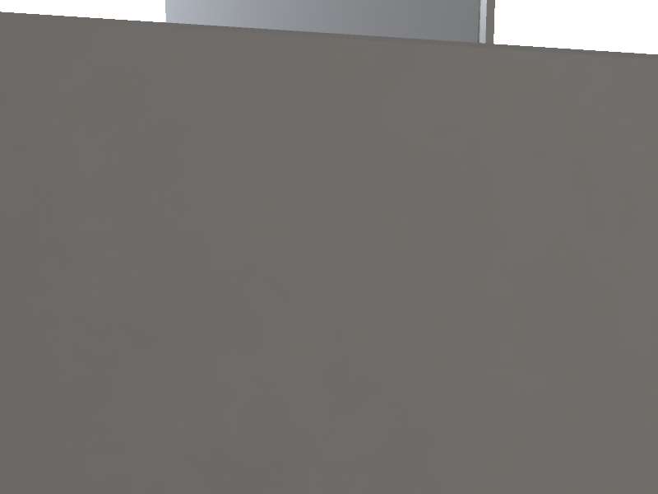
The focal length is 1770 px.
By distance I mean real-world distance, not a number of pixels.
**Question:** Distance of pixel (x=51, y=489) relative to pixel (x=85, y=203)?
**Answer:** 0.27 meters

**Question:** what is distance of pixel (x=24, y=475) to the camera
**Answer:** 1.55 meters

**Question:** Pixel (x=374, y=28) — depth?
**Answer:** 1.49 meters

